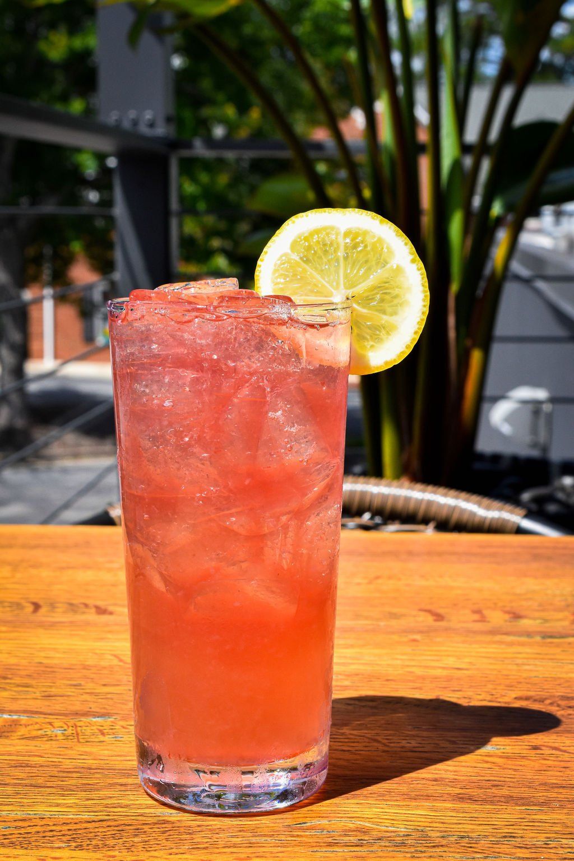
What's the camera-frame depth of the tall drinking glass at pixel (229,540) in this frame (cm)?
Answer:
about 42.9 cm
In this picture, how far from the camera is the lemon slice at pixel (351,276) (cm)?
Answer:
about 47.5 cm
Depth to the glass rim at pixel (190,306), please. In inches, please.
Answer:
about 16.5 in
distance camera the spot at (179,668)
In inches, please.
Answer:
about 16.9 in
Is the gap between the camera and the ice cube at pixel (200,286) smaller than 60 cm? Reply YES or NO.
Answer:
YES
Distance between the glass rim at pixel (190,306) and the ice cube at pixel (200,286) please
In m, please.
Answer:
about 0.032 m
